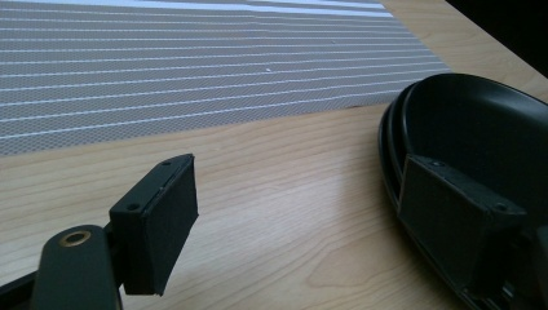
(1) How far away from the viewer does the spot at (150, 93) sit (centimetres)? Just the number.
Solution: 19.7
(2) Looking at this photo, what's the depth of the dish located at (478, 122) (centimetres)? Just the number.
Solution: 23.2
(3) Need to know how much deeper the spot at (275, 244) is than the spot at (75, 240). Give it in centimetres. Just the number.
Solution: 9.5
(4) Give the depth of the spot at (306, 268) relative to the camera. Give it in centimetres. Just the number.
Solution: 15.4
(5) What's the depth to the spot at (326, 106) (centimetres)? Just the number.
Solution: 23.8
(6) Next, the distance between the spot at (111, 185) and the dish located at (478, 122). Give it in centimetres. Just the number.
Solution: 27.5
